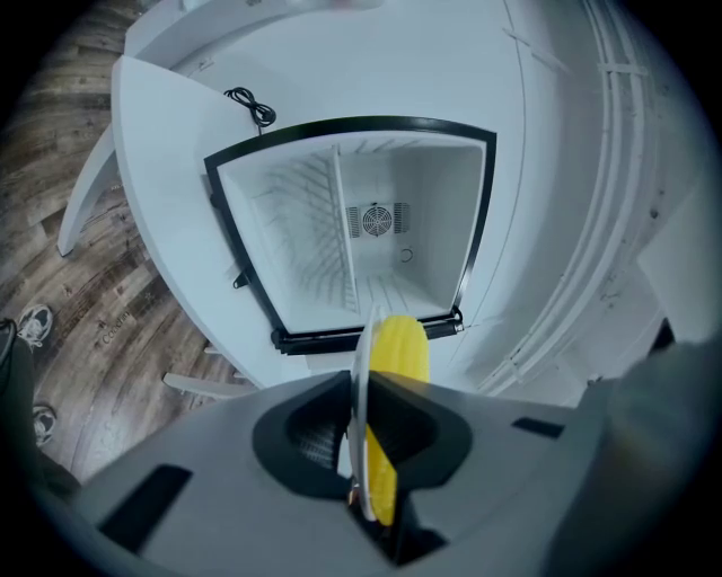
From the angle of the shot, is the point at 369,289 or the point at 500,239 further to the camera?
the point at 500,239

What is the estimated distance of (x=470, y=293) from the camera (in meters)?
1.318

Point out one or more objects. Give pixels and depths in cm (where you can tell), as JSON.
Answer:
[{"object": "corn", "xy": [398, 349]}, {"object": "open fridge", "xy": [405, 214], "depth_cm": 44.6}, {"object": "plate", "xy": [362, 379]}]

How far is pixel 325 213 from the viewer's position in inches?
16.77

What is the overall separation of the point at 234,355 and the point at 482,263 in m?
1.494

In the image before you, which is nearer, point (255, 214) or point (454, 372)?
point (255, 214)

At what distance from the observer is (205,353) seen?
76.8 centimetres

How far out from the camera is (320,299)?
472mm

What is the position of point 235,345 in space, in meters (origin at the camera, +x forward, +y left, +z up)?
(0.254, 0.221, -0.101)

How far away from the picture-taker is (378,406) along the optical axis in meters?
0.090

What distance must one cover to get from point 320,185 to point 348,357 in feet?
1.444

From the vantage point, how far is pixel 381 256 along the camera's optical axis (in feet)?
1.713

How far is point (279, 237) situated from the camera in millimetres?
374

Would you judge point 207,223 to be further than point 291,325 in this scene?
No

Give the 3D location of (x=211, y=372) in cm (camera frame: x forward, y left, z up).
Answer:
(77.6, 90.4, -51.2)

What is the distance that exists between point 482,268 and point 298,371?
1.404 metres

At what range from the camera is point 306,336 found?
0.396m

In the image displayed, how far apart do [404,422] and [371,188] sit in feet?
1.513
